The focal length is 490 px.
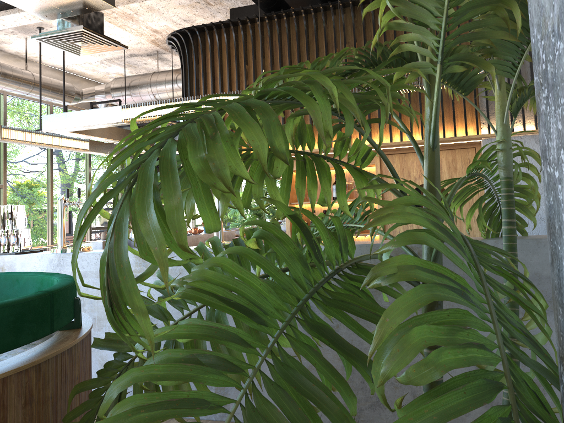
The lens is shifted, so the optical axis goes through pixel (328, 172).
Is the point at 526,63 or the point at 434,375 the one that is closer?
the point at 434,375

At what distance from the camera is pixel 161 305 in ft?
6.59

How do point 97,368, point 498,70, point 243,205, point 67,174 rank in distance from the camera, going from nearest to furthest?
point 243,205 → point 498,70 → point 97,368 → point 67,174

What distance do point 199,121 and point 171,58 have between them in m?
8.93

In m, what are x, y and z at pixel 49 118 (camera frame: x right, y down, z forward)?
(-2.61, -0.51, 4.58)

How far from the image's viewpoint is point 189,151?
2.92 feet

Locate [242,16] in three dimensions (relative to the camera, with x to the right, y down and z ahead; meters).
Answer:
(-1.06, -1.90, 5.99)

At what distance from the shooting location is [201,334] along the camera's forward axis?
1.23 m

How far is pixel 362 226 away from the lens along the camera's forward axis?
2416 mm

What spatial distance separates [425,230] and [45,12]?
4.53m

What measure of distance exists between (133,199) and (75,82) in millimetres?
10380

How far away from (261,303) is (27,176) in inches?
360

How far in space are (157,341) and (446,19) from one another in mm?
1356

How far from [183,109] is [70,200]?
9.79m

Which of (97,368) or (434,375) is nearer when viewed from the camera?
(434,375)

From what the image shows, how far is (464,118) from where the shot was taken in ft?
15.1

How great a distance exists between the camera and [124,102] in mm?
8799

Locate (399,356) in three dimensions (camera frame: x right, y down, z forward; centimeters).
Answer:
(12, 30, 80)

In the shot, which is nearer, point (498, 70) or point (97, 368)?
point (498, 70)

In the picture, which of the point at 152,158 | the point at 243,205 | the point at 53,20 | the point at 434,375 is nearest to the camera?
the point at 434,375

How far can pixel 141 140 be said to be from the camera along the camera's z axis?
110cm

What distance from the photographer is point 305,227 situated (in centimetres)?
158

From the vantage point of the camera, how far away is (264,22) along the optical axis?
17.2ft
